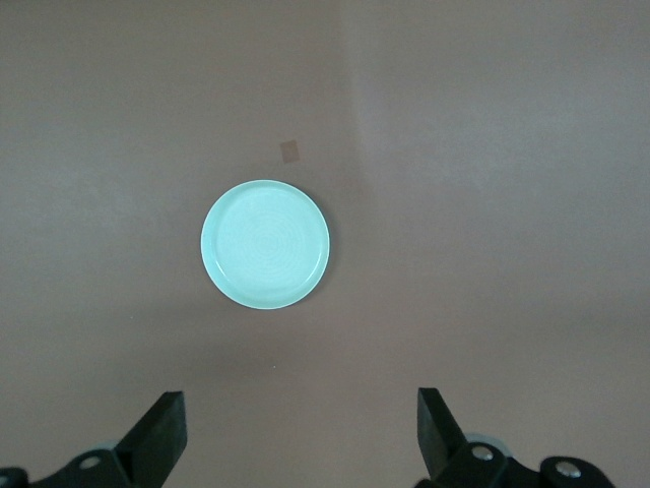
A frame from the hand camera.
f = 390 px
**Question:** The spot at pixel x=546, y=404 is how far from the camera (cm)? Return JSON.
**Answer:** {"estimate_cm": 57.9}

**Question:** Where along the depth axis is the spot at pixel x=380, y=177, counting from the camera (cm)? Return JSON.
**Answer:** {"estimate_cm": 56.1}

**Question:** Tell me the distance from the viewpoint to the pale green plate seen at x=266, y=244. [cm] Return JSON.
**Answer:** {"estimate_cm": 57.3}

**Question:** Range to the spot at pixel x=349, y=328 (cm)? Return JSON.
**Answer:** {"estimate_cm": 58.0}

